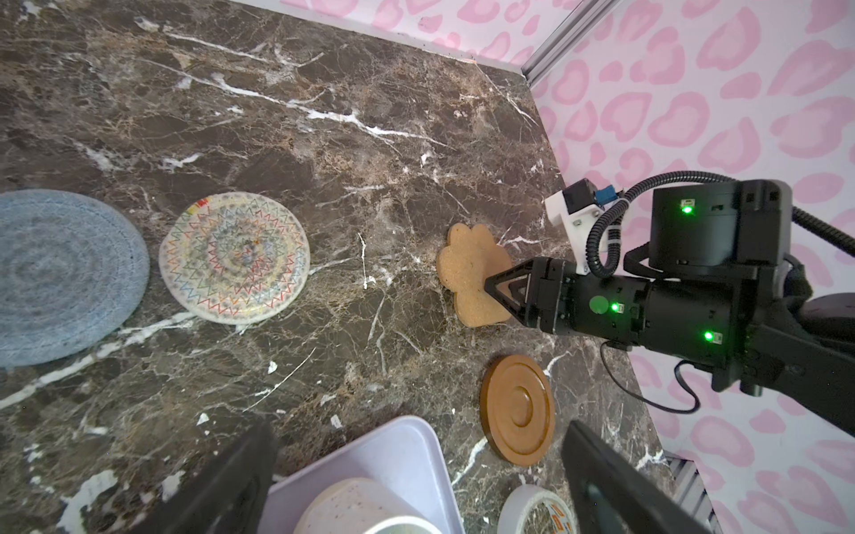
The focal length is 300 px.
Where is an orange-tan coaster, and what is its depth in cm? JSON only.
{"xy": [473, 258], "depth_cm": 36.9}
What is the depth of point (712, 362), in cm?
21.0
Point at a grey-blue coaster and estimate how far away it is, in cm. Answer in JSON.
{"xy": [72, 249], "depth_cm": 19.7}
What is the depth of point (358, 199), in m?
0.319
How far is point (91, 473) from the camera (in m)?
0.180
